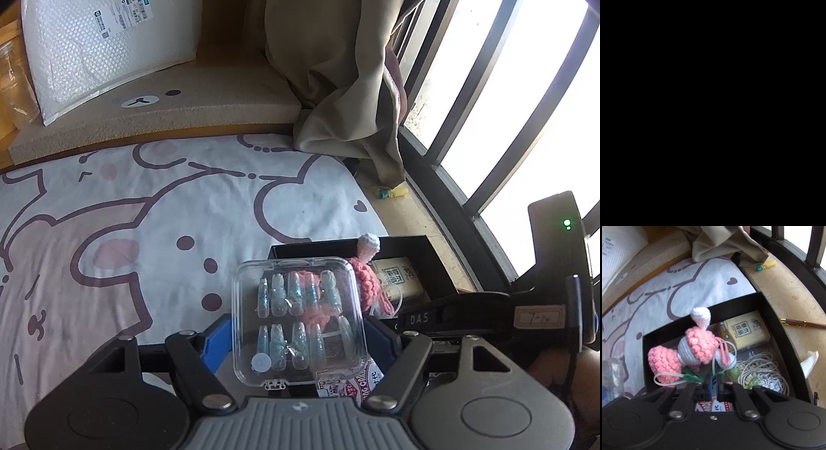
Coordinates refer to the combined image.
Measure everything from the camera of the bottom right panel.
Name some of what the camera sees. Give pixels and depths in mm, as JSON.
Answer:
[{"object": "highlighter", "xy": [764, 266], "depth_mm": 321}, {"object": "red-printed pack", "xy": [714, 407], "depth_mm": 164}, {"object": "crochet charms", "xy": [693, 350], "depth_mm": 159}, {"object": "green stems", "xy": [693, 378], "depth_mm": 169}, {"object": "stone sill", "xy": [789, 298], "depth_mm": 275}, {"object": "yellow pack", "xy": [744, 332], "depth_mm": 190}]

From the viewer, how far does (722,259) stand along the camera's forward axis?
12.75 inches

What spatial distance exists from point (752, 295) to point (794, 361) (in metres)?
0.103

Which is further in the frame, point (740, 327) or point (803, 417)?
point (740, 327)

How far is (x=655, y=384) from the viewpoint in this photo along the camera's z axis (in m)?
0.170

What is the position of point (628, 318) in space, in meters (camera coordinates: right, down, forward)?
(-0.262, -0.063, 0.329)

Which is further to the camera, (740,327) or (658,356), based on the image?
(740,327)

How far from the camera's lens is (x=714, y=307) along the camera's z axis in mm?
178

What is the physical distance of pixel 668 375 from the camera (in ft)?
0.535

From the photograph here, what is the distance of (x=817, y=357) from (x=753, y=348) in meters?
0.127

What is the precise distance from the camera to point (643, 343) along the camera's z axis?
18.0 centimetres

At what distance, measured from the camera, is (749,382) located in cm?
15.8

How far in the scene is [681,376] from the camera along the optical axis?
0.534ft

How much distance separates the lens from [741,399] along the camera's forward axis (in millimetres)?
67

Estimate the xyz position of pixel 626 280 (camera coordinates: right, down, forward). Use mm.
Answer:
(-301, -206, 337)

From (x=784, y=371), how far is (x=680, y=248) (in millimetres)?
417

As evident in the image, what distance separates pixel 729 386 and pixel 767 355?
0.349 feet

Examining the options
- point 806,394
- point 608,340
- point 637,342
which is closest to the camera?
point 806,394
